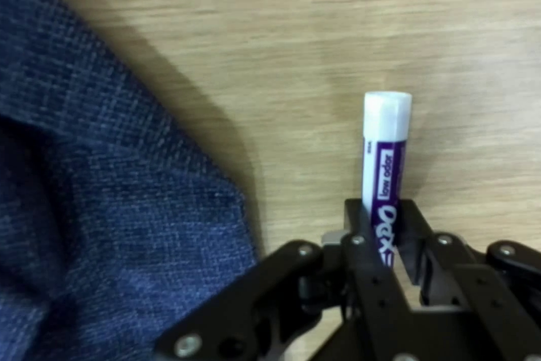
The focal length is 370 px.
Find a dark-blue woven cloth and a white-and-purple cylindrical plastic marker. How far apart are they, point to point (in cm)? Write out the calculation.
Dark-blue woven cloth: pixel (118, 242), depth ≈ 18.6 cm
White-and-purple cylindrical plastic marker: pixel (387, 104), depth ≈ 14.1 cm
Offset in the image plane ≈ 13.9 cm
Depth offset = 18.6 − 14.1 = 4.5 cm
Distance = √(offset in the image plane² + depth offset²) = √(13.9² + 4.5²) = 14.6 cm
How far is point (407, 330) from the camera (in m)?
0.078
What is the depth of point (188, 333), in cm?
8.5
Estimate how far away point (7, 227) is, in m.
0.152
